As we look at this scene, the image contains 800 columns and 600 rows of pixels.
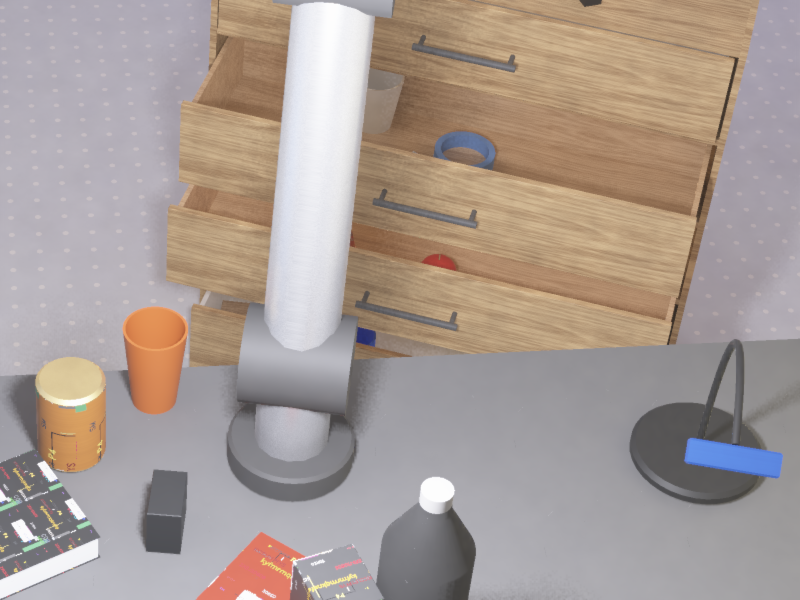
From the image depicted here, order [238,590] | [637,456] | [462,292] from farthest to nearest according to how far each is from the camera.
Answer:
[462,292], [637,456], [238,590]

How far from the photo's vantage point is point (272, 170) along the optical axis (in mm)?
3137

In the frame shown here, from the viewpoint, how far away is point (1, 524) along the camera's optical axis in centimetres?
216.7

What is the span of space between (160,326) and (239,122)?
31.98 inches

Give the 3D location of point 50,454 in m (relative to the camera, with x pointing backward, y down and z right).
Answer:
(-2.258, 0.167, -0.377)

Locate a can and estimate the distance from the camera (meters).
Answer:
[71,414], 2.210 meters

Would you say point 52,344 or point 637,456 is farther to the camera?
point 52,344

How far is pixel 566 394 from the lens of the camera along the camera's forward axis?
95.94 inches

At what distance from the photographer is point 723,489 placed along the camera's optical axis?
7.616ft

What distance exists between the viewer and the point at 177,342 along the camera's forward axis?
233.5 cm

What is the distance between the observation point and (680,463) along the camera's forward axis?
92.33 inches

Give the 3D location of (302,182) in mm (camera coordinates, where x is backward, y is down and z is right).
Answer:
(-2079, -117, -97)

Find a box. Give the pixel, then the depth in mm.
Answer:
(166, 511), 2165 mm

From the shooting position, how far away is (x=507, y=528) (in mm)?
2272

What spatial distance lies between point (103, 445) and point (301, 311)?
0.297 metres

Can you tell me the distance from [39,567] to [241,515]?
230 millimetres

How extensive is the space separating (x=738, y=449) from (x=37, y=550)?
2.359ft

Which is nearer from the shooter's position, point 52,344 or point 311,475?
point 311,475

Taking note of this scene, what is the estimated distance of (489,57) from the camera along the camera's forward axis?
3126 millimetres
